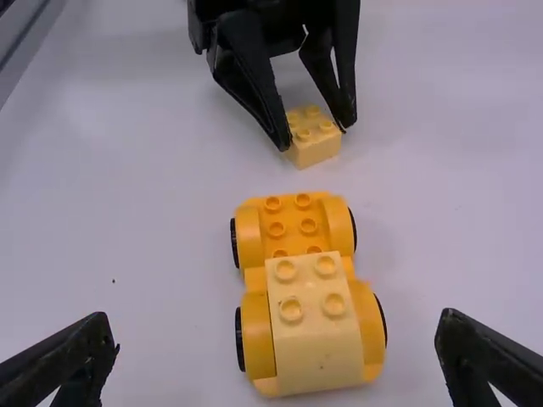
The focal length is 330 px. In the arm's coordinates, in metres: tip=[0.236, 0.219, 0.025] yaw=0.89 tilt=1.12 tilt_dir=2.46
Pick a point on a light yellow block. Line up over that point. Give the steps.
Light yellow block: at (318, 331)
Spot straight below the gripper: (276, 357)
Error right in the picture ≈ 0.015 m
Error up in the picture ≈ 0.008 m
Picture right, in the arm's axes = (cos(yaw), sin(yaw)) = (cos(0.89), sin(0.89)) = (0.629, 0.777)
Picture up, in the arm's axes = (-sin(yaw), cos(yaw)) = (-0.777, 0.629)
Move = error right × picture right + error up × picture up = 0.015 × (0.629, 0.777) + 0.008 × (-0.777, 0.629) = (0.003, 0.017) m
New position = tip + move = (0.236, 0.219) + (0.003, 0.017) = (0.239, 0.236) m
Length of the move = √(0.003² + 0.017²) = 0.017 m
Lined up to begin with (within 0.02 m)? 0.017 < 0.02, so yes
